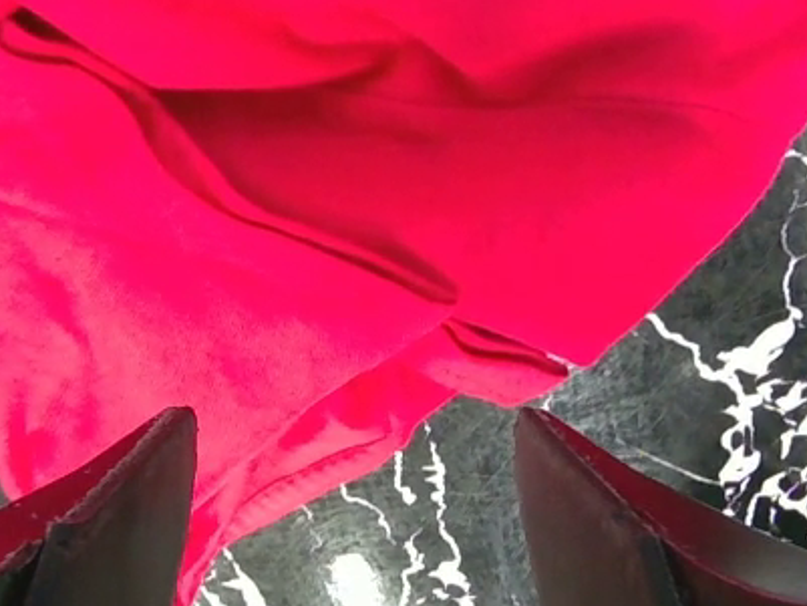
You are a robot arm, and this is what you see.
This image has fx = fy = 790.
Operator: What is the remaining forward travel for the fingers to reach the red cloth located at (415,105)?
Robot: about 71mm
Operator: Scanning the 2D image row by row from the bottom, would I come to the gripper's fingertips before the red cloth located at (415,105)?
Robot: yes
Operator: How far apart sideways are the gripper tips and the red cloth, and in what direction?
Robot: right: 14mm
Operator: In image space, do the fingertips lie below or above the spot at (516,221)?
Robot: below
